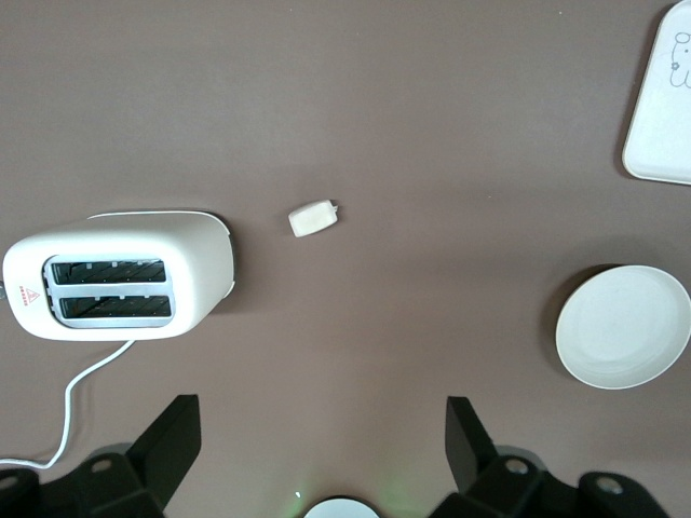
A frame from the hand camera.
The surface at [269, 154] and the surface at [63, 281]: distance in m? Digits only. 0.294
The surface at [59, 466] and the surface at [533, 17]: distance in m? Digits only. 1.011
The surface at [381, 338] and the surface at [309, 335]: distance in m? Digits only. 0.112
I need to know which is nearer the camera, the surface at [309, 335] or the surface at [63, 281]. surface at [63, 281]
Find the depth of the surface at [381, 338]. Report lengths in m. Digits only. 0.649
